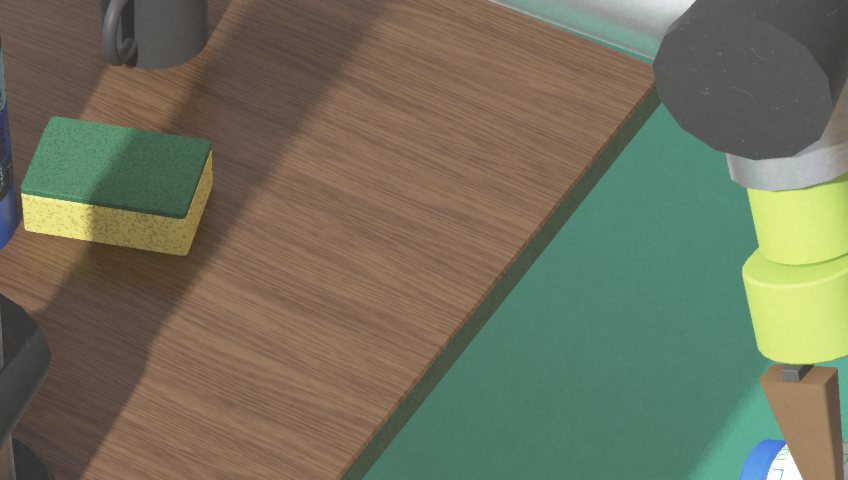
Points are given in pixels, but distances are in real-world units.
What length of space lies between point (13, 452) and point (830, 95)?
2.137 ft

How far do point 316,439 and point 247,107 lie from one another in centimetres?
30.4

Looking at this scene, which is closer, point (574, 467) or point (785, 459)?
point (785, 459)

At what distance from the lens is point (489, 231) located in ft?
6.93

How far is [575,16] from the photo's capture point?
4.916ft

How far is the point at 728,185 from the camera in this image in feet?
9.94

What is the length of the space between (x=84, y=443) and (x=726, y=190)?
3.836 feet

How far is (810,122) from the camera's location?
1487mm

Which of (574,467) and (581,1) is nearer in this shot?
(581,1)

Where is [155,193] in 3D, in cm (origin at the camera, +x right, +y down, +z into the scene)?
(-17.2, -3.0, 207.4)

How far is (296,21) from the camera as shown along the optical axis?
2256 mm

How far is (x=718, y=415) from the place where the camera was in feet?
9.26

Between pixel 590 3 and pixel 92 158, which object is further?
pixel 92 158

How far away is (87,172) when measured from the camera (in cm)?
208.7

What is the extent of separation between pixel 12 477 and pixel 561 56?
1.816 feet

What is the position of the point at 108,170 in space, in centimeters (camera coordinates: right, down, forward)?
(-20.4, -4.5, 208.9)

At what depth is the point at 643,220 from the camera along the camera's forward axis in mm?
2993
